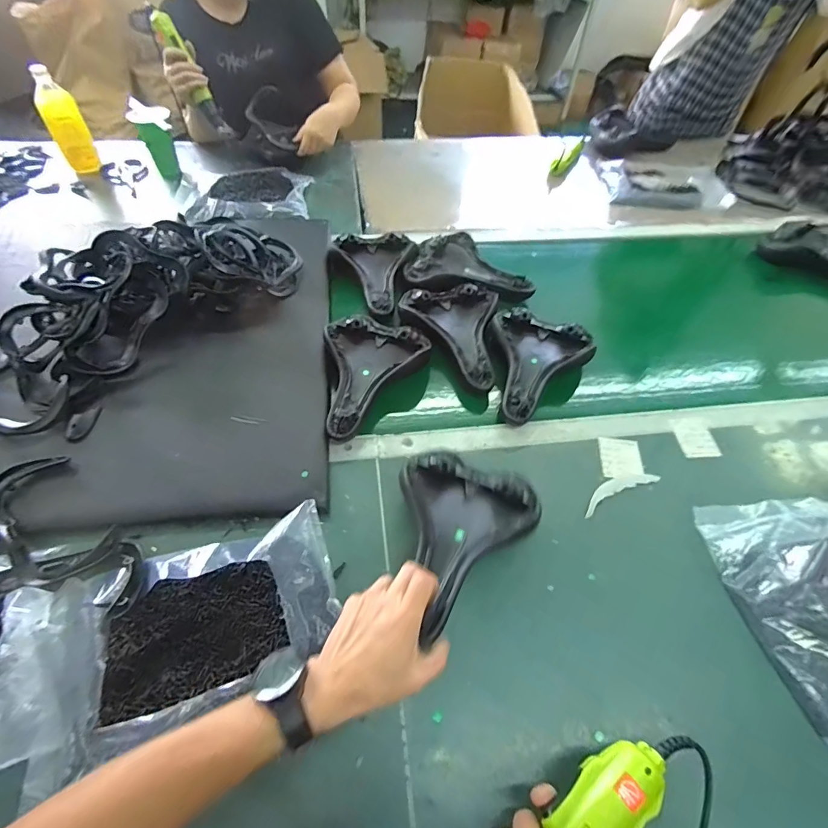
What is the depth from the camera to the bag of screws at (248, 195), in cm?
106.1
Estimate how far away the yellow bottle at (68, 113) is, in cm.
104.1
